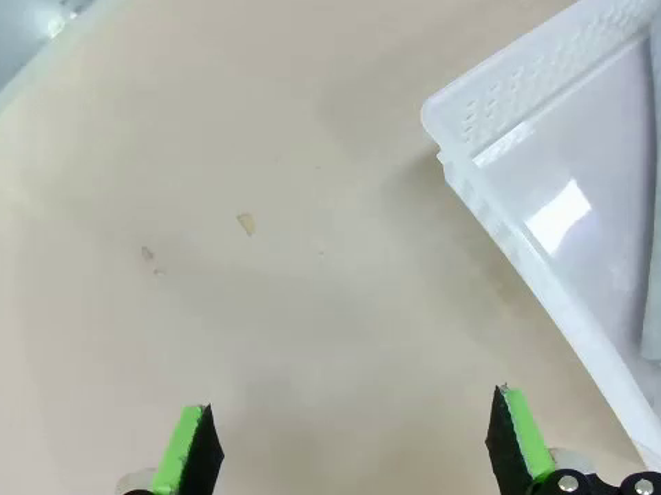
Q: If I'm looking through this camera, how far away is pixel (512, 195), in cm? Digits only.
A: 23.9
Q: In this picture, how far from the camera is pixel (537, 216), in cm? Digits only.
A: 23.5
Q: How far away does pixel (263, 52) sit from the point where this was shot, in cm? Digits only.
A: 27.4
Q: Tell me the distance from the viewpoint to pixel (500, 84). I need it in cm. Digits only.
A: 18.9
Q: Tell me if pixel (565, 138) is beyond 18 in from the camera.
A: No.
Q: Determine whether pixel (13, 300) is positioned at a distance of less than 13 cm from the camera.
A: No.
